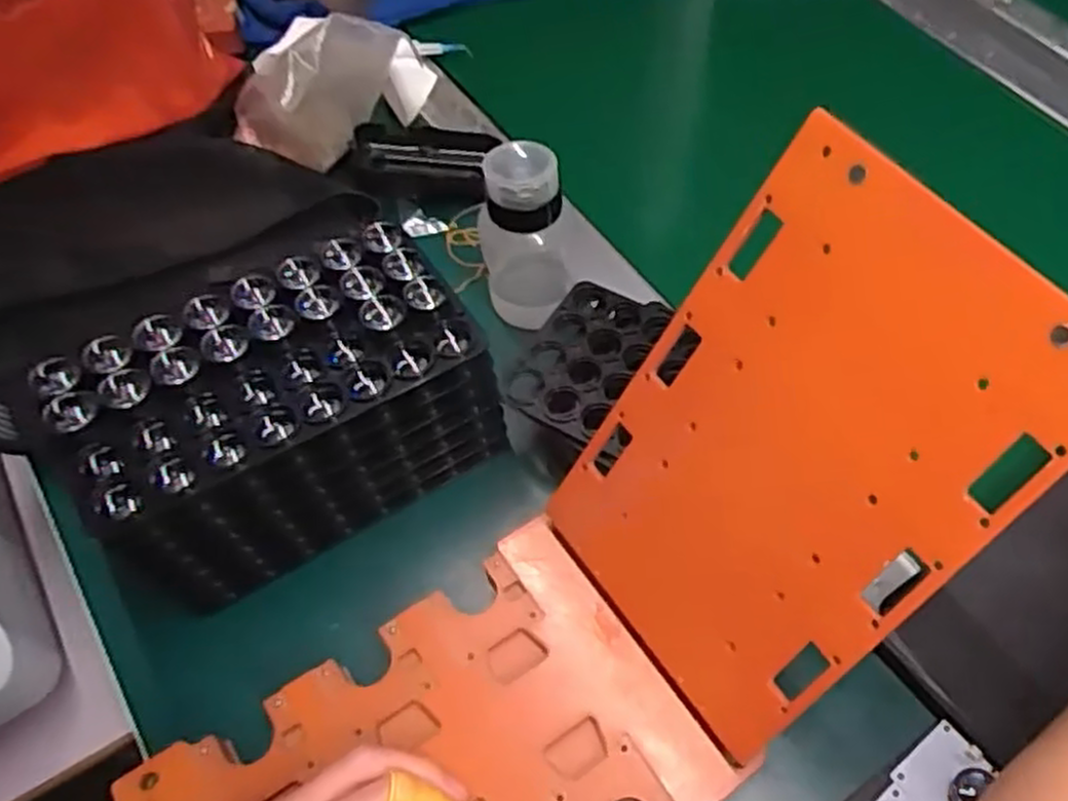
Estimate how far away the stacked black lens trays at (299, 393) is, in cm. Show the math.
Endpoints: (80, 512), (469, 317)
True span: about 23.5 cm
Span in the image = sqrt((469 - 80)^2 + (512 - 317)^2) = 435 px
Focal length: about 780 px
Distance from the camera = focal length * true span / span in the image = 780 * 23.5 / 435 = 42.1 cm
